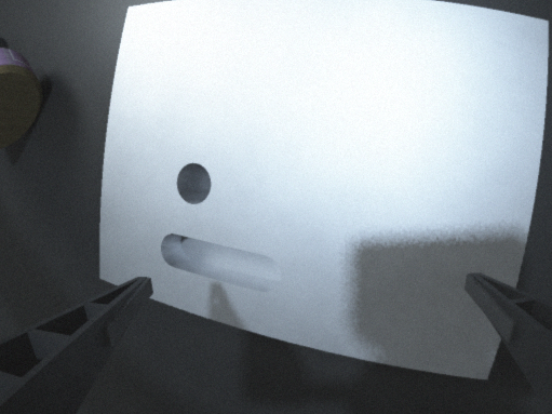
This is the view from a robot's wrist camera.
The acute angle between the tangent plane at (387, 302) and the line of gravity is 90 deg.
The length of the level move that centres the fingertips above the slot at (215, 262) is 5.4 centimetres.
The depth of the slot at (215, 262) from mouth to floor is 1.8 centimetres.
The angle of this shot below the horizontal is 69 deg.
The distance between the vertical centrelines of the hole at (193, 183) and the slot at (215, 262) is 3.7 centimetres.
